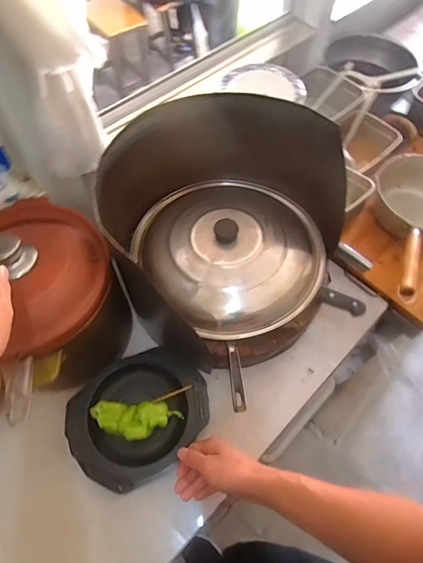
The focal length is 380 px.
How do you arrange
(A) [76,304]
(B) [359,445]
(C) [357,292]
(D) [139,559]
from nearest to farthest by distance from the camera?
(A) [76,304] < (D) [139,559] < (C) [357,292] < (B) [359,445]

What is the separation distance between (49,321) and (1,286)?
0.08 meters

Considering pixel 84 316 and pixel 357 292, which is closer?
pixel 84 316

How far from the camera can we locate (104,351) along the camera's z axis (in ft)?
2.10

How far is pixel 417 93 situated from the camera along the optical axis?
1.01 m

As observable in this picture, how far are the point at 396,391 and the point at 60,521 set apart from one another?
129.2 cm

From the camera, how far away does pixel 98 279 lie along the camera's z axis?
1.698ft

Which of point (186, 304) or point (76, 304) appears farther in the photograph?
point (186, 304)

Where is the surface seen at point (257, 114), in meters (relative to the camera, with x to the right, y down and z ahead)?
(0.083, -0.302, 0.692)

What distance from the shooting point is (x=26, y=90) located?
480mm

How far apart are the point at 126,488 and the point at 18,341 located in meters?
0.29

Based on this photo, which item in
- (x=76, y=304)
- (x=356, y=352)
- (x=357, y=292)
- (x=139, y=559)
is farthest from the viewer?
(x=356, y=352)

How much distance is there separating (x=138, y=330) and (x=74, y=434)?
21.0cm

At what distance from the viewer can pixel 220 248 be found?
66.6cm

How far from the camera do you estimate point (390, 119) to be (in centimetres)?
100.6

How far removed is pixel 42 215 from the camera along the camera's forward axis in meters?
0.58

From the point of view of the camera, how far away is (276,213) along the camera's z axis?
2.394ft

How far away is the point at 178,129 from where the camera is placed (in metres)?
0.79

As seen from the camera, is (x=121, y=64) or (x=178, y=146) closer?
(x=178, y=146)

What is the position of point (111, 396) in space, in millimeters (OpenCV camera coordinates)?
(-165, 189, 628)

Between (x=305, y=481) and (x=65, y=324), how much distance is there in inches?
13.97

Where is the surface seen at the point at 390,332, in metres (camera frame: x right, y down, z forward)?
(0.411, 0.118, 0.874)

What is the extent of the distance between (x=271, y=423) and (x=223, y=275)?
268 millimetres
